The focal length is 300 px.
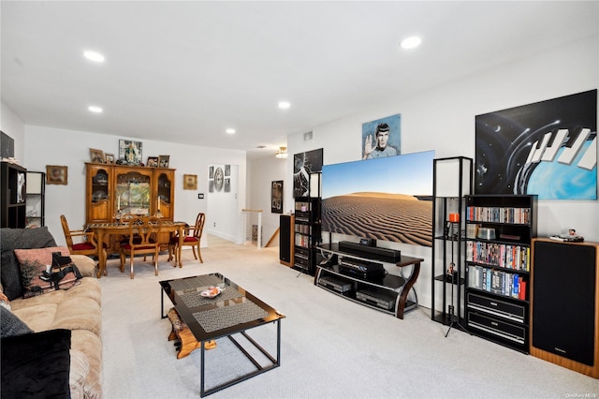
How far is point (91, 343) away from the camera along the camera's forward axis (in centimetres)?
174

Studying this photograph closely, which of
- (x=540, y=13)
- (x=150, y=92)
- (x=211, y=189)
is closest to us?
(x=540, y=13)

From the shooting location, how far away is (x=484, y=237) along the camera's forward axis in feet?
8.82

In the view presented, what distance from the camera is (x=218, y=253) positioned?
6.47m

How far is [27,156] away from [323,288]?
5.60 meters

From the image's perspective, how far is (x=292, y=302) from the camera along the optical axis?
3512mm

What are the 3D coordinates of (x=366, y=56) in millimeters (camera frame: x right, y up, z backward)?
(595, 1270, -2646)

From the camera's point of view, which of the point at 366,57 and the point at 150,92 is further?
the point at 150,92

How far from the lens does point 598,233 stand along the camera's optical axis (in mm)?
2268

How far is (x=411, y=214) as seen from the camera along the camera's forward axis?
130 inches

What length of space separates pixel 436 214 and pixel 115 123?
203 inches

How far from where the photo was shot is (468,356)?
2.36 m

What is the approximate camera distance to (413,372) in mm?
2115

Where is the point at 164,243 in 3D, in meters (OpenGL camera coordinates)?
(-2.52, -0.83, -5.54)

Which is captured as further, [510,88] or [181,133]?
[181,133]

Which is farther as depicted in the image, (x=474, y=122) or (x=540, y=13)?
(x=474, y=122)

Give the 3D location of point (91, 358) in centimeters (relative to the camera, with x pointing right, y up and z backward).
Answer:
(-112, -85, -160)

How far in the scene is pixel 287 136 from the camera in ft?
19.4

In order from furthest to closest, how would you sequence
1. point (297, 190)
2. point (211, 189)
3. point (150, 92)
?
point (211, 189)
point (297, 190)
point (150, 92)

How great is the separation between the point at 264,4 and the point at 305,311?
2820 millimetres

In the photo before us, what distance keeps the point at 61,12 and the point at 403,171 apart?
3.25 metres

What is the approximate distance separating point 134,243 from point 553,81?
5645 mm

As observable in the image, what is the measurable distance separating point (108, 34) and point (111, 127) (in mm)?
3610
